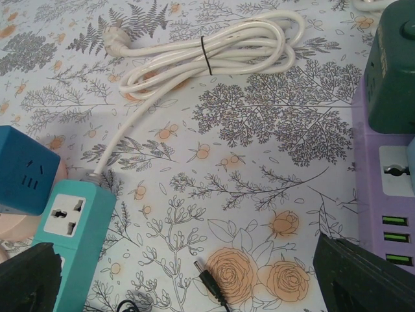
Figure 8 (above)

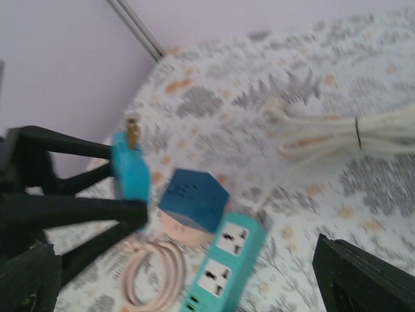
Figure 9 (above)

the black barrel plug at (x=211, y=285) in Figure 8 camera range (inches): 7.9
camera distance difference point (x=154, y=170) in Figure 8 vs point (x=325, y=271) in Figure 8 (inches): 6.3
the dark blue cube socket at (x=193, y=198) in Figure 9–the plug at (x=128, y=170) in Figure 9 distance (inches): 6.6
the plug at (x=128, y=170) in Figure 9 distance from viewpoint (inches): 6.7
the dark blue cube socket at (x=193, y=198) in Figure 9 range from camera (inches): 12.9
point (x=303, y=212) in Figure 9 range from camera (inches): 13.7
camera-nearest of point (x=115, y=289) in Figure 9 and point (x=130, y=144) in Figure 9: point (x=130, y=144) in Figure 9
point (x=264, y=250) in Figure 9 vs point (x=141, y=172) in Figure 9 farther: point (x=264, y=250) in Figure 9
